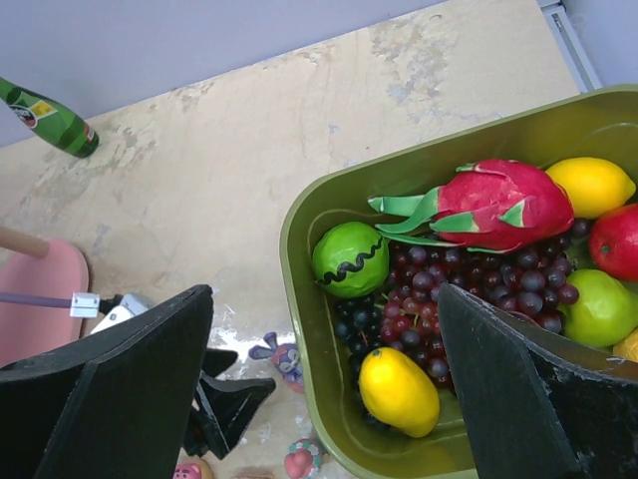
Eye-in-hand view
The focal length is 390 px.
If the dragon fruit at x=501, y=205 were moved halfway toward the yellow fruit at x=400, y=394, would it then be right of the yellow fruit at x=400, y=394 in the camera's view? Yes.
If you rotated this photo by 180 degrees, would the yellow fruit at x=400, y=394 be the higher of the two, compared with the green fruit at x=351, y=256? Yes.
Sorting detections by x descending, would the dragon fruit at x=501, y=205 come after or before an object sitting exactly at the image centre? Before.
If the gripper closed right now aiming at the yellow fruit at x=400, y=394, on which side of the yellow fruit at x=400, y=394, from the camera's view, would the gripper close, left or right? Left.
